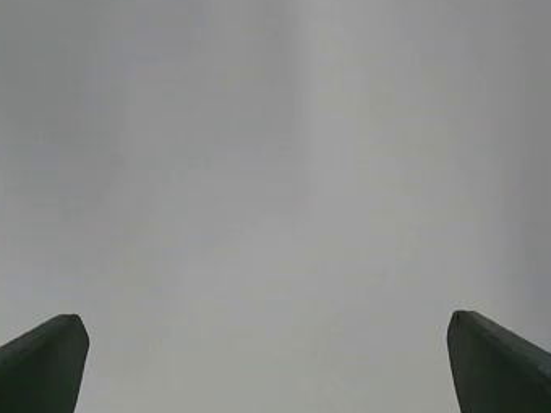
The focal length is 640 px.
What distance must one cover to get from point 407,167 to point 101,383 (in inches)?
8.18

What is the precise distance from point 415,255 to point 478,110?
0.089 meters

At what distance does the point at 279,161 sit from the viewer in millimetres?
342

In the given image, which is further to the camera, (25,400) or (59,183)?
(59,183)

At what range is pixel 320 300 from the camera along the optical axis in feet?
1.180

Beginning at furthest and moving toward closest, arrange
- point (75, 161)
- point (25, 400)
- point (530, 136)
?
point (530, 136)
point (75, 161)
point (25, 400)

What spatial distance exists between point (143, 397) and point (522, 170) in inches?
10.02

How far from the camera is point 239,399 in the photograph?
359 mm

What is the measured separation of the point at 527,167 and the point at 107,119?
9.40 inches

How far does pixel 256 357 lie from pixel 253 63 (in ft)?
0.528

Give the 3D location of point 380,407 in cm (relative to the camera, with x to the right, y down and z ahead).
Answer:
(6.3, 12.2, 37.9)

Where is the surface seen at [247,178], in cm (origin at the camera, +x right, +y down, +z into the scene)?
(-1.6, -1.5, 34.0)

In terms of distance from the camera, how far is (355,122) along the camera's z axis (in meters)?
0.348

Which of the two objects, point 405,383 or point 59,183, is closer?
point 59,183

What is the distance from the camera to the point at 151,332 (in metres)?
0.342

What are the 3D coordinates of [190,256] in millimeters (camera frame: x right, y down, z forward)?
(-46, 27, 340)

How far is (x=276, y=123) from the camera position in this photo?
339 millimetres

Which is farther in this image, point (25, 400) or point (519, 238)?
point (519, 238)

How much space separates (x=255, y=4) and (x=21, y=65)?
0.119m

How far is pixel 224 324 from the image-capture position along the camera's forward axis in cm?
35.0

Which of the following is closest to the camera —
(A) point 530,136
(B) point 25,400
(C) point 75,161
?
(B) point 25,400

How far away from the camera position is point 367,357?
0.371 m

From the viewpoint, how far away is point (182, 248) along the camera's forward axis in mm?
339
